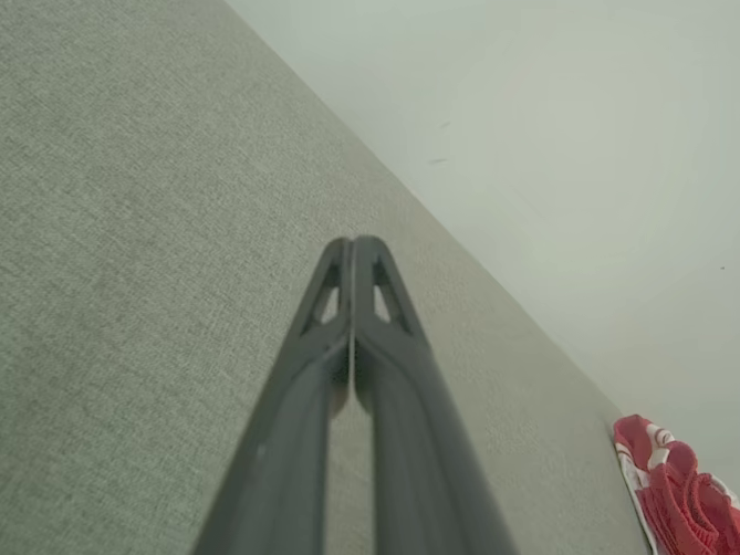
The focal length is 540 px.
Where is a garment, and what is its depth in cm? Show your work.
Pixel: (692, 526)
Opposite edges: (644, 532), (737, 503)
Span in the image = √((737 − 644)² + (532 − 503)²) = 97 px
True span ≈ 8.8 cm
Depth = focal length × true span ÷ span in the image = 540 × 8.8 ÷ 97 = 49.0 cm
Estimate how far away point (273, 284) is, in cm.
28.7
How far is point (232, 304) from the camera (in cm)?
25.6
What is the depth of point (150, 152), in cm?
27.2
